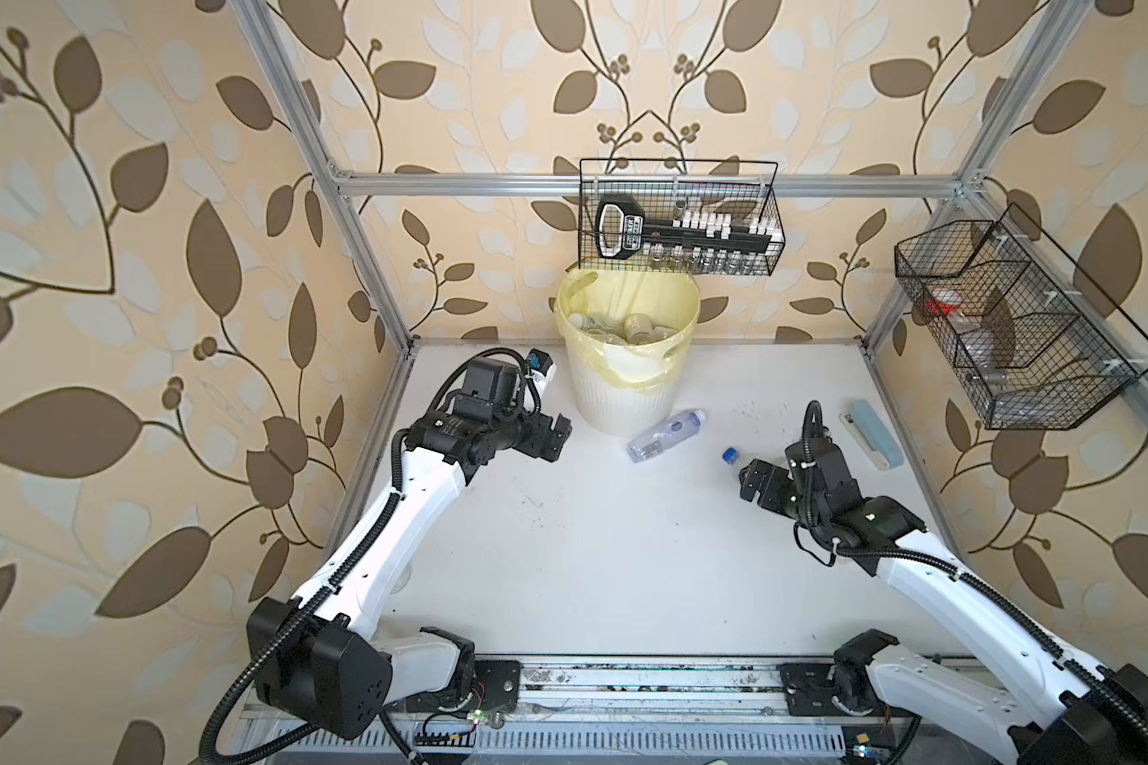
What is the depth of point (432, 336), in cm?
126.4
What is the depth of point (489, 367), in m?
0.583
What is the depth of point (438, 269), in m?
1.106
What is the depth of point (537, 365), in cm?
69.4
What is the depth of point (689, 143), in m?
0.885
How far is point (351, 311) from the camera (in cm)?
104.0
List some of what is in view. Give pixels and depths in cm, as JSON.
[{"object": "yellow bin liner bag", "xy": [632, 329], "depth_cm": 98.7}, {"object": "white ribbed trash bin", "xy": [621, 392], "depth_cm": 89.5}]
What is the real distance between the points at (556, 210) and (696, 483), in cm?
61.6
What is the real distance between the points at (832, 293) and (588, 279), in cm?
57.7
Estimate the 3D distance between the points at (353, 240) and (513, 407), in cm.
60.2
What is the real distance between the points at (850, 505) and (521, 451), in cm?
44.1
